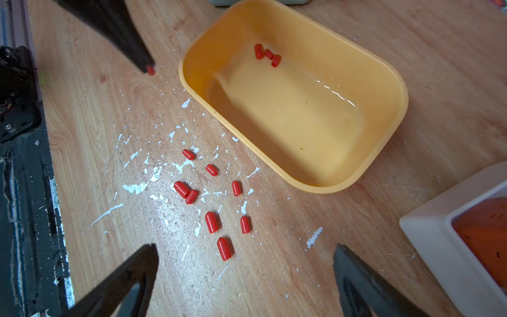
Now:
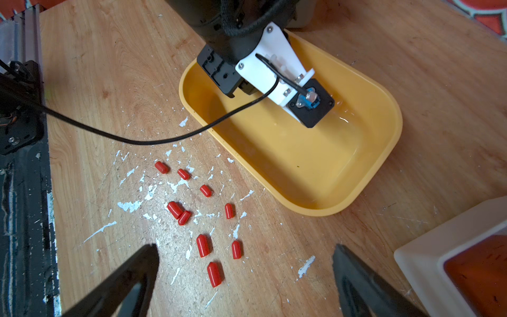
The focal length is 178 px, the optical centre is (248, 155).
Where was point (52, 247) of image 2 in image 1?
[59, 231]
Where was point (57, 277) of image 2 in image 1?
[66, 260]
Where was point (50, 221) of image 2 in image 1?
[55, 206]
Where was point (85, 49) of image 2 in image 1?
[78, 33]
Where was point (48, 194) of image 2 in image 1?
[51, 180]
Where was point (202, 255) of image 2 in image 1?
[211, 231]
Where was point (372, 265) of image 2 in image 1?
[378, 233]
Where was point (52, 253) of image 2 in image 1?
[59, 237]
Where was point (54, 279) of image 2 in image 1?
[63, 262]
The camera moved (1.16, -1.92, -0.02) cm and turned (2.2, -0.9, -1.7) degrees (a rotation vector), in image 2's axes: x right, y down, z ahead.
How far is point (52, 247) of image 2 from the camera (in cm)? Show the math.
Match in image 1: (59, 231)
Lens distortion: small, but non-square pixels can throw off triangulation
Estimated depth ≈ 25.0 cm
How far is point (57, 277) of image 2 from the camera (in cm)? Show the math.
Match in image 1: (66, 260)
Lens distortion: small, but non-square pixels can throw off triangulation
Estimated depth ≈ 23.6 cm
